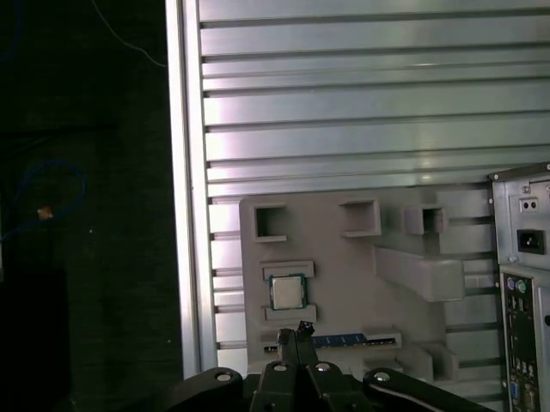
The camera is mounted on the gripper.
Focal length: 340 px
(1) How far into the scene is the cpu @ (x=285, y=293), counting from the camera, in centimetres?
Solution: approx. 35.6 centimetres
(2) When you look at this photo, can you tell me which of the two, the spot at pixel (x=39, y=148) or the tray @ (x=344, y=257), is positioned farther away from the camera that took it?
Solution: the spot at pixel (x=39, y=148)
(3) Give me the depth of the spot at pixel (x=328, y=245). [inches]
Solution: approx. 14.6 inches
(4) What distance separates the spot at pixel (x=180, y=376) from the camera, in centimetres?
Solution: approx. 122.4 centimetres
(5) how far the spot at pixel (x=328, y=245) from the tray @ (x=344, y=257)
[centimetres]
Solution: approx. 2.1 centimetres
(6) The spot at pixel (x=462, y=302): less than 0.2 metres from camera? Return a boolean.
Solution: false
